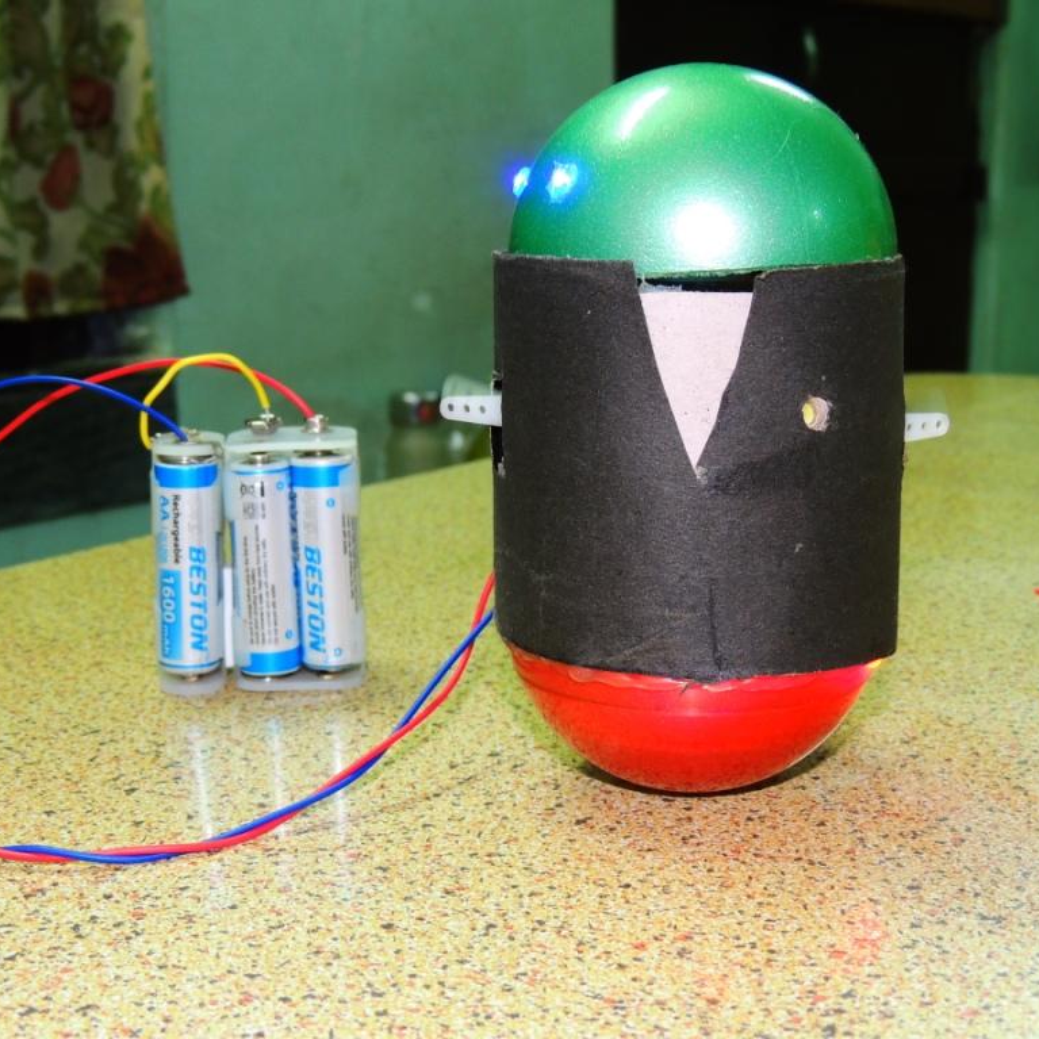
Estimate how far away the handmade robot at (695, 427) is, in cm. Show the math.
Endpoints: (695, 64), (695, 795)
True size: about 13.8 cm
Apparent size = 795 - 64 = 731 px
Focal length: about 1720 px
Depth = focal length * true size / apparent size = 1720 * 13.8 / 731 = 32.5 cm
